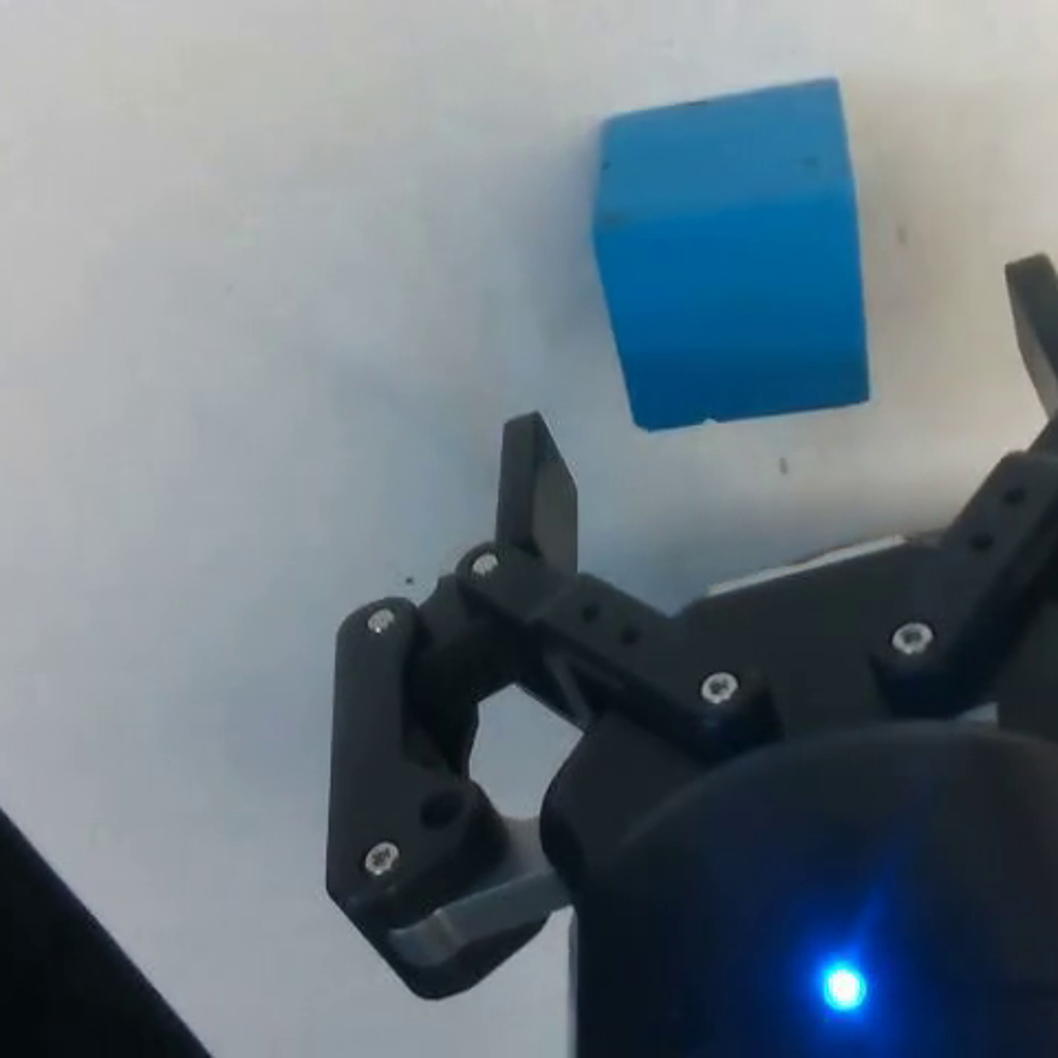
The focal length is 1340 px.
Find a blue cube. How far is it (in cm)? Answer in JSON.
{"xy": [728, 208], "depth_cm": 24.9}
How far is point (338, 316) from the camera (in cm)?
32.6
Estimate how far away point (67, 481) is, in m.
0.367
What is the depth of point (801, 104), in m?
0.273
